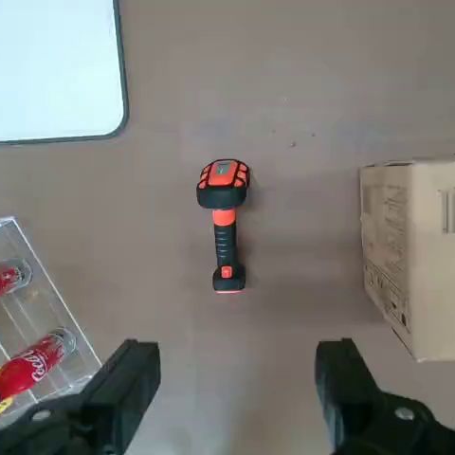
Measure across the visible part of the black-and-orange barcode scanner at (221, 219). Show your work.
Real span ≈ 20.2 cm
Edge pixels: (218, 292), (224, 159)
Span in the image = √((224 - 218)² + (292 - 159)²) = 133 px
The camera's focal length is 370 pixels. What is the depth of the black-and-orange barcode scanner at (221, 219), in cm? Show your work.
Depth = focal length × real span / span in the image = 370 × 20.2 / 133 = 56.2 cm
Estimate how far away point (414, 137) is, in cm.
56.3
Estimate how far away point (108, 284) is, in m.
0.624
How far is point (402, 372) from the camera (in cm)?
62.6
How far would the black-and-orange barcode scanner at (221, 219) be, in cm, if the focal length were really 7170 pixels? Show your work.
Depth = focal length × real span / span in the image = 7170 × 20.2 / 133 = 1089.0 cm
